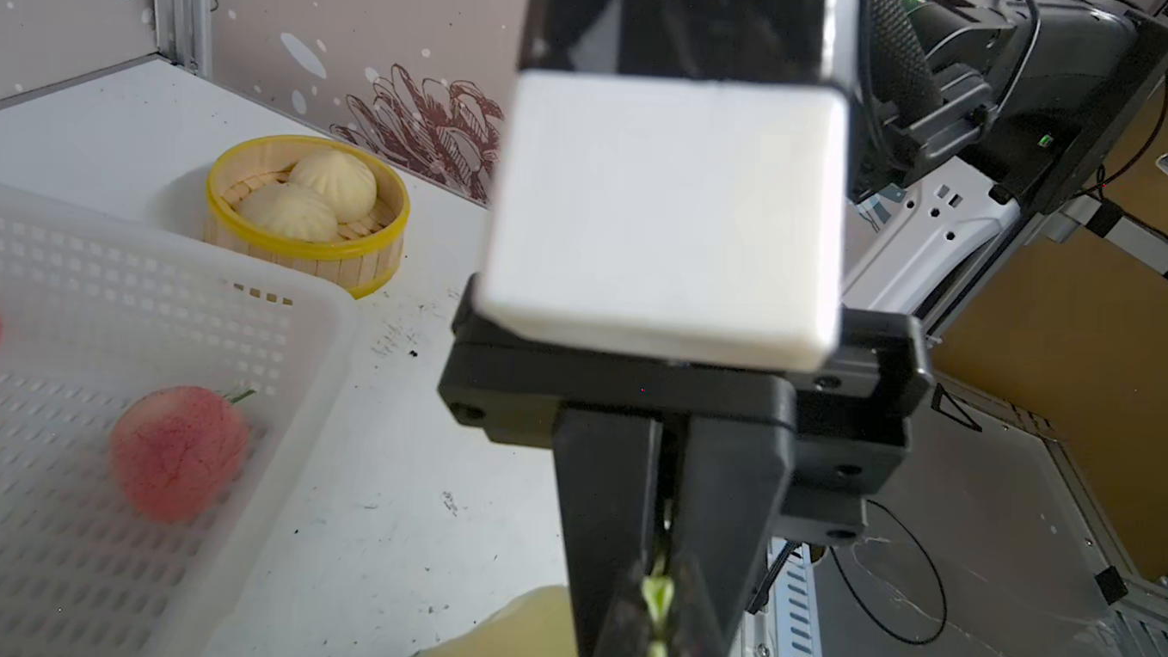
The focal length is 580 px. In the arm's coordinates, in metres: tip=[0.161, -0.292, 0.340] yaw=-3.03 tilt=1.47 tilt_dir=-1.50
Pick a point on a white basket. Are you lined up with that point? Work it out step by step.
White basket: pixel (24, 611)
Where the gripper would land if it went straight down: below the picture
Offset right in the picture ≈ -0.224 m
Offset up in the picture ≈ 0.107 m
Picture right, in the arm's axes = (cos(yaw), sin(yaw)) = (cos(-3.03), sin(-3.03)) = (-0.994, -0.111)
Picture up, in the arm's axes = (-sin(yaw), cos(yaw)) = (0.111, -0.994)
Move = offset right × picture right + offset up × picture up = -0.224 × (-0.994, -0.111) + 0.107 × (0.111, -0.994) = (0.235, -0.081) m
Goal = tip + move = (0.161, -0.292) + (0.235, -0.081) = (0.396, -0.373) m
Length of the move = √(0.235² + (-0.081)²) = 0.249 m
Lined up (within 0.02 m)? 0.249 ≥ 0.02, so no
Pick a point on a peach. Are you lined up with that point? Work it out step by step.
Peach: pixel (179, 443)
Where the gripper would land if it went straight down: below the picture
Offset right in the picture ≈ -0.189 m
Offset up in the picture ≈ 0.174 m
Picture right, in the arm's axes = (cos(yaw), sin(yaw)) = (cos(-3.03), sin(-3.03)) = (-0.994, -0.111)
Picture up, in the arm's axes = (-sin(yaw), cos(yaw)) = (0.111, -0.994)
Move = offset right × picture right + offset up × picture up = -0.189 × (-0.994, -0.111) + 0.174 × (0.111, -0.994) = (0.207, -0.152) m
Goal = tip + move = (0.161, -0.292) + (0.207, -0.152) = (0.368, -0.444) m
Length of the move = √(0.207² + (-0.152)²) = 0.257 m
Lined up (within 0.02 m)? 0.257 ≥ 0.02, so no
